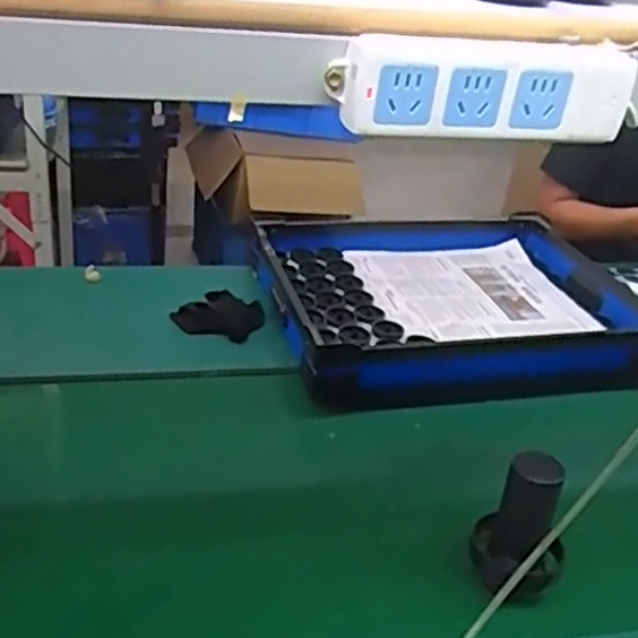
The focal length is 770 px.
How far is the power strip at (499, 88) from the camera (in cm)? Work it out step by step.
Endpoints: (325, 83), (631, 98)
Real span ≈ 18.0 cm
Span in pixels = √((631 - 325)² + (98 - 83)²) = 306 px
Distance = focal length × real span / span in pixels = 770 × 18.0 / 306 = 45.3 cm
